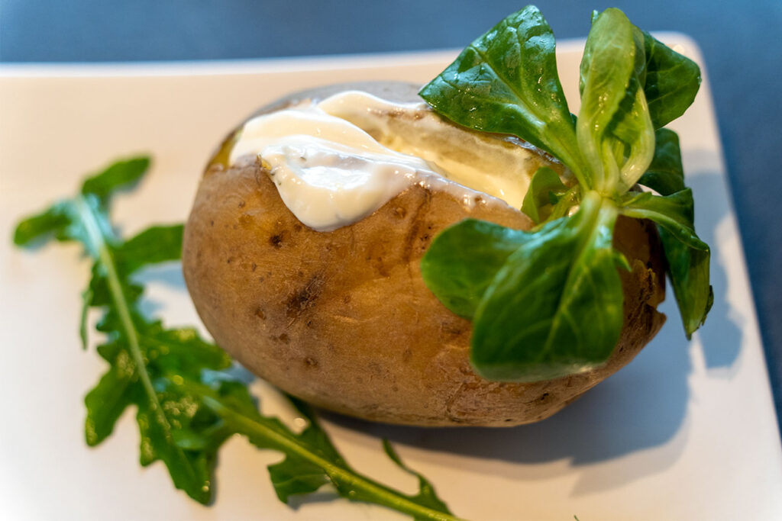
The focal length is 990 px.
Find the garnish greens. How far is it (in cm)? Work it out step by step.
Location: (608, 156)
Opposite edges: (542, 378), (595, 12)
Size in pixels = √((595 − 542)² + (378 − 12)²) = 370 px
Actual size ≈ 7.5 cm
Distance = focal length × actual size / size in pixels = 990 × 7.5 / 370 = 20.1 cm
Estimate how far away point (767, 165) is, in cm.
31.6
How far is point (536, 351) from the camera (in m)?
0.19
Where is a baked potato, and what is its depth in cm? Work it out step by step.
Location: (373, 297)
Opposite edges: (182, 255), (631, 356)
Size in pixels = √((631 − 182)² + (356 − 255)²) = 460 px
Actual size ≈ 10.3 cm
Distance = focal length × actual size / size in pixels = 990 × 10.3 / 460 = 22.2 cm
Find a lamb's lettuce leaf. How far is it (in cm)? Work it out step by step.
Location: (676, 230)
Opposite edges: (657, 130), (698, 326)
Size in pixels = √((698 − 657)² + (326 − 130)²) = 200 px
Actual size ≈ 4.4 cm
Distance = focal length × actual size / size in pixels = 990 × 4.4 / 200 = 21.8 cm
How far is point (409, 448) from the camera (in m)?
0.25
